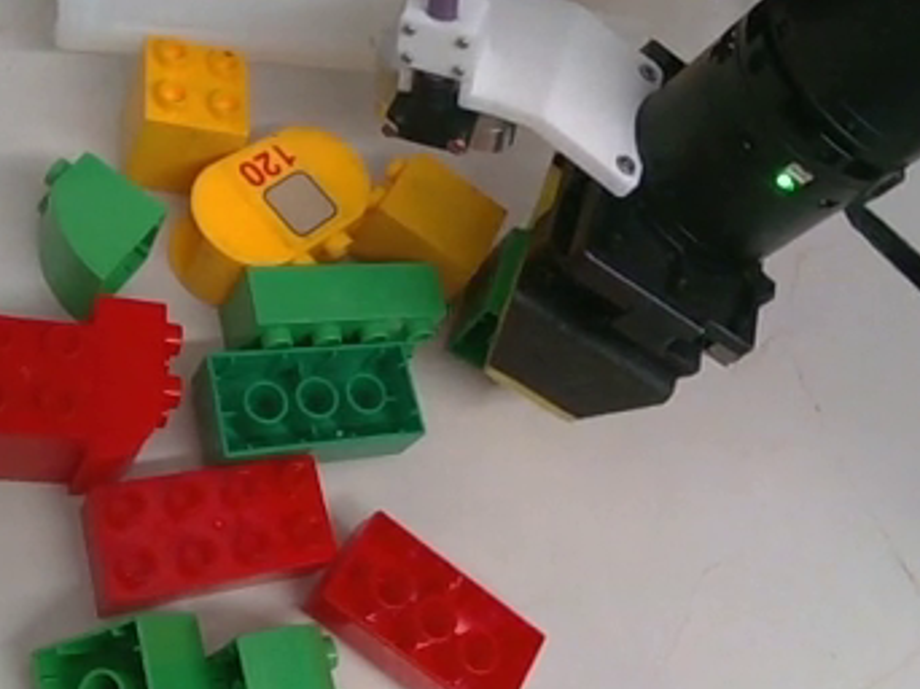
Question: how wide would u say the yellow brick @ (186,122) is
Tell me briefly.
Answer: The real-world width of the yellow brick @ (186,122) is close to 3.6 cm.

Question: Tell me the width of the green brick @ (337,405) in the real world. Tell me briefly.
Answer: To grasp the green brick @ (337,405), the gripper must open about 3.1 cm.

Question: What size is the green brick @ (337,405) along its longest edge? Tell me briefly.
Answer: In real life, the green brick @ (337,405) is about 6.6 cm long.

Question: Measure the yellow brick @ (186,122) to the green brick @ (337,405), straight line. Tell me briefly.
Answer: The real-world distance between the yellow brick @ (186,122) and the green brick @ (337,405) is approximately 9.6 cm.

